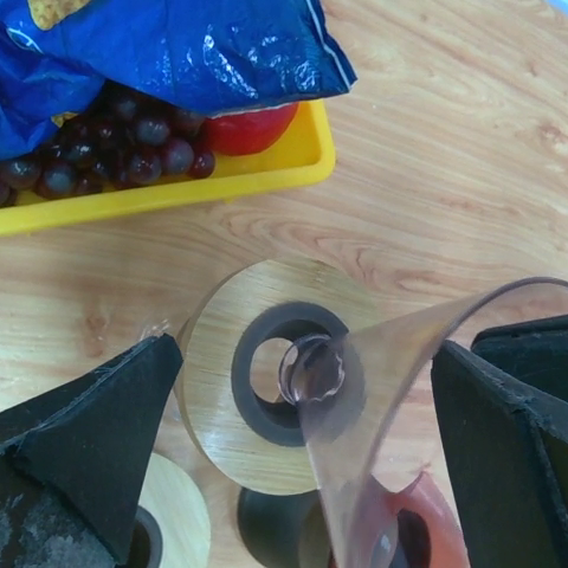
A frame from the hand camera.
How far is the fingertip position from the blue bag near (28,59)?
The fingertips are 18.3 centimeters from the blue bag near (28,59).
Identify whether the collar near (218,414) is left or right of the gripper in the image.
Pretty sure it's left.
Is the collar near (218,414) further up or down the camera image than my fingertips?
The collar near (218,414) is further down in the camera image.
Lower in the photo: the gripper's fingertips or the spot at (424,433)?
In the photo, the spot at (424,433) appears lower than the gripper's fingertips.
